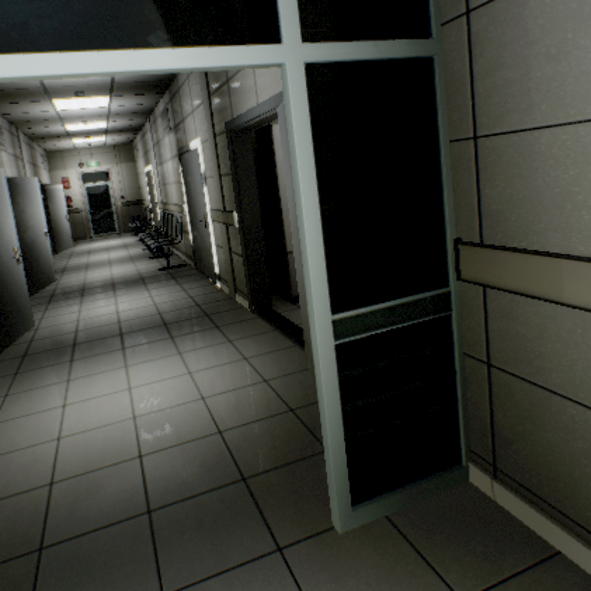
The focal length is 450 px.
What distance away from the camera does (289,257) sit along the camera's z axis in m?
5.26

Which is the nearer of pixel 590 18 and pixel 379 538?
pixel 590 18

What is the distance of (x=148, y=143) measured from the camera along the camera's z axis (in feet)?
37.6

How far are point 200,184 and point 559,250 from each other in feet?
18.2

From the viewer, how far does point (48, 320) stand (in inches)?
230

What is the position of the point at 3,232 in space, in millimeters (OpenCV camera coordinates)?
(-3437, -741, 4891)

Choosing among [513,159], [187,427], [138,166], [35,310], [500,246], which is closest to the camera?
[513,159]

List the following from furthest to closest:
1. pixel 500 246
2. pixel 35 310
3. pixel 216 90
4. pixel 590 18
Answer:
1. pixel 35 310
2. pixel 216 90
3. pixel 500 246
4. pixel 590 18

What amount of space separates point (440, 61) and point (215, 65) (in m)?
0.99

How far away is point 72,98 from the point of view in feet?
23.4

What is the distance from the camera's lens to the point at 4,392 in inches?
150

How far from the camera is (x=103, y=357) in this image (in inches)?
173

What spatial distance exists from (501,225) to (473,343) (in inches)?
22.9

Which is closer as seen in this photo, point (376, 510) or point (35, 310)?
point (376, 510)

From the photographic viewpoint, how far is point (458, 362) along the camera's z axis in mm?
2243

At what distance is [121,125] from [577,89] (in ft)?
38.0

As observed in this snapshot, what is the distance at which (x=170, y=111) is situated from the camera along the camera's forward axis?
302 inches

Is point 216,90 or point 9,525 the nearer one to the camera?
point 9,525

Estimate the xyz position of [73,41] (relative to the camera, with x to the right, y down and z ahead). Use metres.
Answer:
(-0.73, -0.84, 1.31)

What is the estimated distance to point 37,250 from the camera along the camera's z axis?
7576 millimetres

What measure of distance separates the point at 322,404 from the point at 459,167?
1175 mm

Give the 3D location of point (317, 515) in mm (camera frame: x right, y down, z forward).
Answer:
(84, 995, 2257)

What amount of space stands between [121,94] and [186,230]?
9.03 ft
